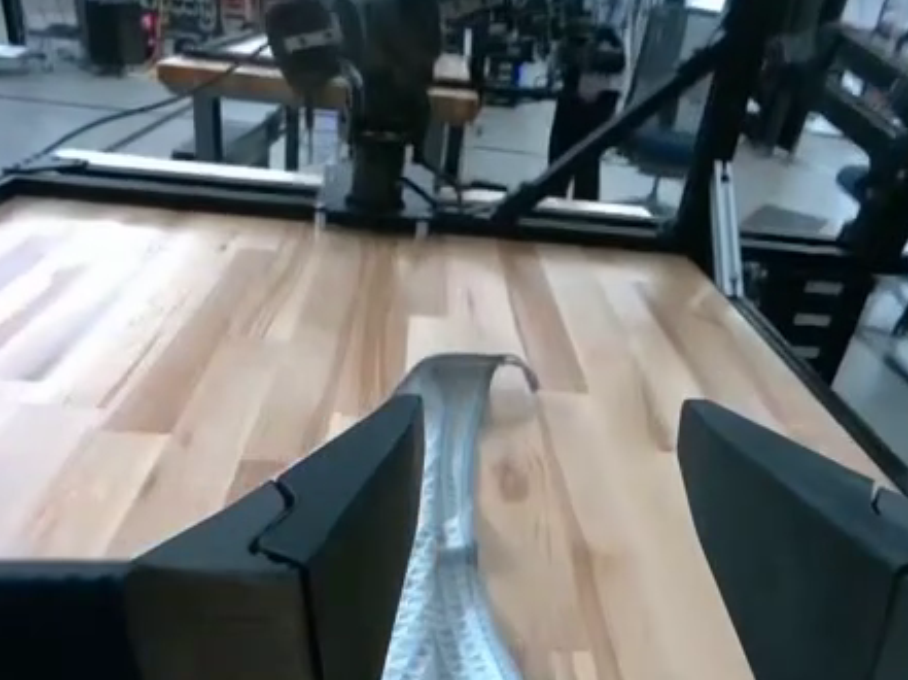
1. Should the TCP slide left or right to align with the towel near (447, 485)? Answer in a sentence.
To reach the towel near (447, 485), the hand has to go left.
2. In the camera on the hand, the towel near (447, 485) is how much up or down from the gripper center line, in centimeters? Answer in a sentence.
The up/down offset of the towel near (447, 485) from the tool axis, in the gripper's own frame, is 15.8 cm down.
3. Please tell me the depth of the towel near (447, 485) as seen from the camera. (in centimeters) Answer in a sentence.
Looking through the camera, the towel near (447, 485) is about 37.4 cm away.
